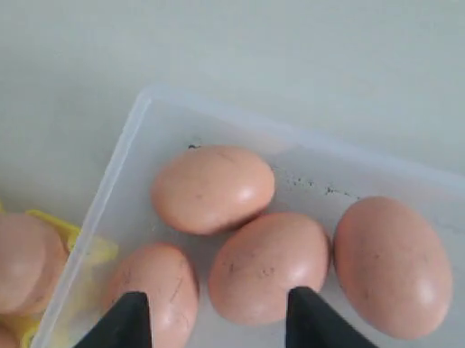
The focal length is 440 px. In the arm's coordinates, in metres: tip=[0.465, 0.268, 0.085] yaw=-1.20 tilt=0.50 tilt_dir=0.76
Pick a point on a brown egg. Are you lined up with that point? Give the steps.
Brown egg: at (278, 252)
Going straight down, the gripper lands at: (243, 297)
Gap right in the image ≈ 0.014 m
Gap up in the image ≈ 0.018 m
Image right, in the arm's axes = (cos(yaw), sin(yaw)) = (cos(-1.20), sin(-1.20)) = (0.362, -0.932)
Image up, in the arm's axes = (-sin(yaw), cos(yaw)) = (0.932, 0.362)
Move = gap right * image right + gap up * image up = 0.014 * (0.362, -0.932) + 0.018 * (0.932, 0.362) = (0.022, -0.007) m
New position = tip + move = (0.465, 0.268) + (0.022, -0.007) = (0.487, 0.261) m
Distance to move = sqrt(0.022^2 + (-0.007)^2) = 0.023 m
Lined up (within 0.02 m)? 0.023 >= 0.02, so no
